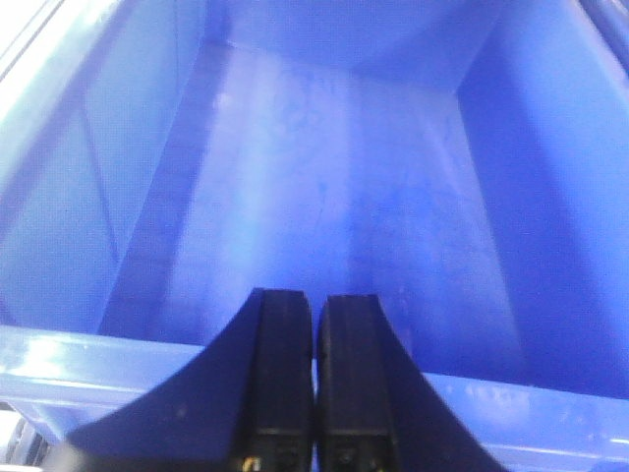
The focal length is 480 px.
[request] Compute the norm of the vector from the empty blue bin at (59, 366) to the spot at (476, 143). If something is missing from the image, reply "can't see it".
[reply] roughly 465 mm
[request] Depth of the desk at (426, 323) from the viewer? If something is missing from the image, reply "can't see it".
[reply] can't see it
